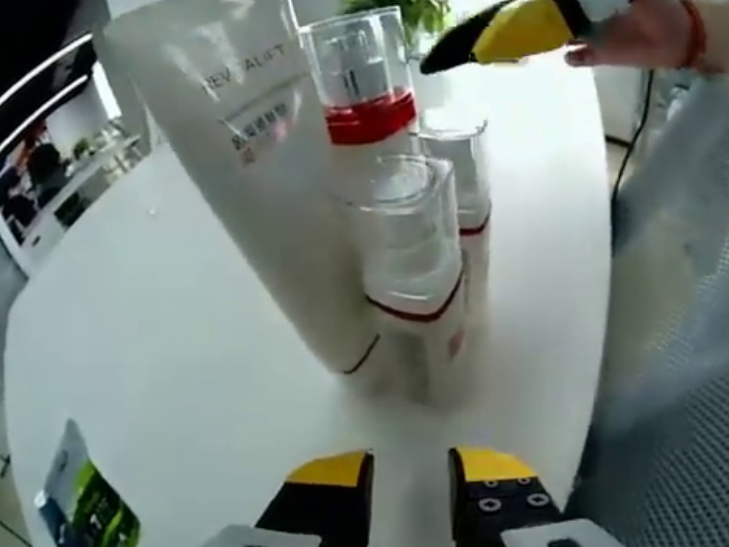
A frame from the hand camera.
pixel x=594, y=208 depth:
23.0 centimeters.
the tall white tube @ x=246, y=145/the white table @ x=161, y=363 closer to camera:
The tall white tube.
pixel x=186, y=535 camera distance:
12.6 centimeters.
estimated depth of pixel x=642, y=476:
9.4 centimeters.
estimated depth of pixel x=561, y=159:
29.3 centimeters.
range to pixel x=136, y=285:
31.5 centimeters.
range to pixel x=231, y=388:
19.2 centimeters.
